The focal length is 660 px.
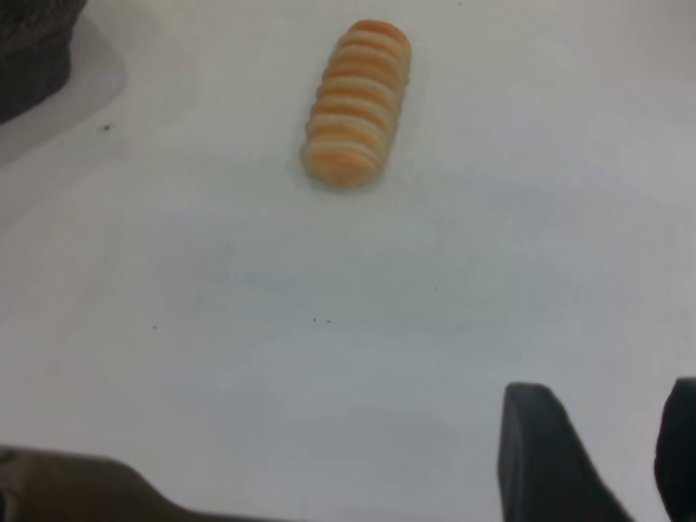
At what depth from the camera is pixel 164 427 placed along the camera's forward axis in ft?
1.360

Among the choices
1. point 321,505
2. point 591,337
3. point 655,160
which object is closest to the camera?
point 321,505

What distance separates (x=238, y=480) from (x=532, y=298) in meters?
0.229

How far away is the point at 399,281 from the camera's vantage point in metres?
0.463

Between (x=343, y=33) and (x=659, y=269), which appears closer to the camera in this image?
(x=659, y=269)

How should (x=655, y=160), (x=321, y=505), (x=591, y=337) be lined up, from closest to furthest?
(x=321, y=505), (x=591, y=337), (x=655, y=160)

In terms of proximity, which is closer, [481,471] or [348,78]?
[481,471]

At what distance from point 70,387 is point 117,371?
3.0 centimetres

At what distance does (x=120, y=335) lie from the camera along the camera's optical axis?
1.442 feet

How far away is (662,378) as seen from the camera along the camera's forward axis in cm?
43.8

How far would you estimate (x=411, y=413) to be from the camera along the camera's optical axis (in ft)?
1.388

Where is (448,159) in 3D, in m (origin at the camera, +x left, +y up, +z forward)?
(-0.081, 0.082, 0.509)

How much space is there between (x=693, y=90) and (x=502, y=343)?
28.1 cm

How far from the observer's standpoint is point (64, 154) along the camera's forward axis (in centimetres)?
49.9

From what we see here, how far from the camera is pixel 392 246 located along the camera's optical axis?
47.5cm

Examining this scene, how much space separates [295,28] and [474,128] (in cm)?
17.5

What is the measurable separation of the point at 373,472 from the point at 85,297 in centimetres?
22.4

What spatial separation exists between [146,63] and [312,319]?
0.853 ft

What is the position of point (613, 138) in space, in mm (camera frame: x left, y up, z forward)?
(-212, 100, 521)

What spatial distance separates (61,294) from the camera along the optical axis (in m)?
0.451

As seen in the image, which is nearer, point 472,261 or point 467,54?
point 472,261

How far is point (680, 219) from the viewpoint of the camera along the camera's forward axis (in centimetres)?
49.1

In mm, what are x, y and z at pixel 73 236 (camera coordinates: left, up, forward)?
(190, 21, 470)
